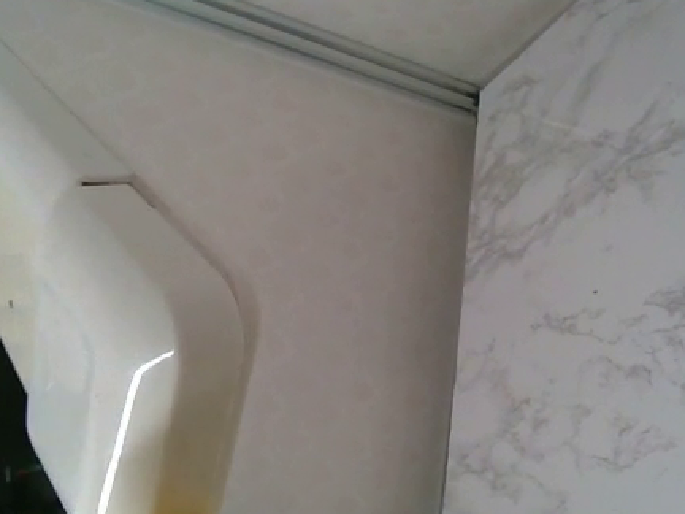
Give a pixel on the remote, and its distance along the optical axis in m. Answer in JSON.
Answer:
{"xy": [73, 354], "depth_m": 0.087}

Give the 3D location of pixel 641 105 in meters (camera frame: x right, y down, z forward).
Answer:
(0.240, -0.121, 0.499)

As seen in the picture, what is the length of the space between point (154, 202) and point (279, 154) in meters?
0.686

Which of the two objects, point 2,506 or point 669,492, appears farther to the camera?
point 669,492

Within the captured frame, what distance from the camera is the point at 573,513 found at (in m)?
0.456

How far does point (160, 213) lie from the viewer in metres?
0.091

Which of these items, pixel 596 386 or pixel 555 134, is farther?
pixel 555 134

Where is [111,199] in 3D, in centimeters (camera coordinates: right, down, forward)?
(-3.3, -0.8, 9.1)

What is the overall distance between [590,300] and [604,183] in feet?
0.332

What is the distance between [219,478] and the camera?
0.086m

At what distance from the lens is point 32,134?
0.108m

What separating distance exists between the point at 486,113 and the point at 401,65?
0.133 metres

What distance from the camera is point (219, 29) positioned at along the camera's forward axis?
773mm

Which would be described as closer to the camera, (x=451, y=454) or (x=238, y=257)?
(x=451, y=454)

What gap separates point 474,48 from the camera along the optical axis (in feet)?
2.547

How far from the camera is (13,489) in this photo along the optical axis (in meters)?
0.187

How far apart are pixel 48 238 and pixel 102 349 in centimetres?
2.3

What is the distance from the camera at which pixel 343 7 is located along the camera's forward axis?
0.746 meters
